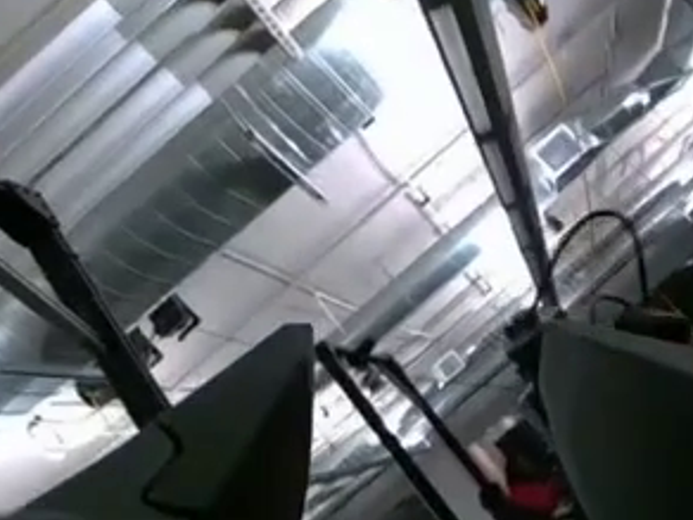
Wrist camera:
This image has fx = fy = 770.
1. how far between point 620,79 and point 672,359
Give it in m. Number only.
5.365
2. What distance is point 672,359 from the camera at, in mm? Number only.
81
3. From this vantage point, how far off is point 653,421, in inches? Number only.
3.0
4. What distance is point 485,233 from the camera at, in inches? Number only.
201.4
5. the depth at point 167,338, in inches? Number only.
155.1
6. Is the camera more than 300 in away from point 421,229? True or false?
false
